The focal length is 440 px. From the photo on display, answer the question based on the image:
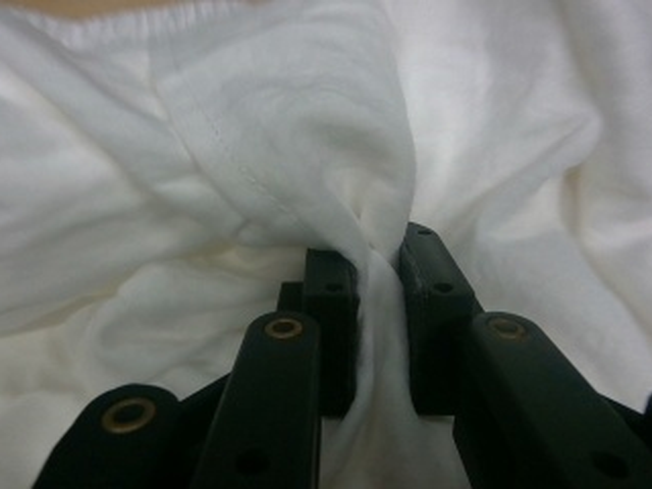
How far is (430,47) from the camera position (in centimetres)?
18.1

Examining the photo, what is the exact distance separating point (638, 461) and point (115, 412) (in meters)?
0.065

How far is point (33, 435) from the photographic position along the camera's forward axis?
108 millimetres

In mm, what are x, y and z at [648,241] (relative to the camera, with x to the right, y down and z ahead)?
(105, -1, 142)

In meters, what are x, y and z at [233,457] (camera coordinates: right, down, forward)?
(-0.010, 0.024, 0.050)

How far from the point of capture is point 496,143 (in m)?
0.167

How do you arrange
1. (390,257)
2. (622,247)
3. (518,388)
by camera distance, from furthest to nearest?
(622,247), (390,257), (518,388)

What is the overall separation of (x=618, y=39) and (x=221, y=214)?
0.543 ft

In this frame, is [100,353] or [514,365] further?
[100,353]

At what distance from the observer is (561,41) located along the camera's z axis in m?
0.181

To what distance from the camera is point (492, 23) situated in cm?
18.4

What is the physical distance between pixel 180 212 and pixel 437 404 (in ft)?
0.337

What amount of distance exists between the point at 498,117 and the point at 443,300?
11.8cm

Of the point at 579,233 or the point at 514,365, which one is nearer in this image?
the point at 514,365

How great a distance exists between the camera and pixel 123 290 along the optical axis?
133 millimetres

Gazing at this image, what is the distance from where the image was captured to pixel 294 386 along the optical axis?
0.061 meters

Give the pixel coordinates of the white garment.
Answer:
(284, 131)

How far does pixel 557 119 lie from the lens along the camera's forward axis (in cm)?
17.0
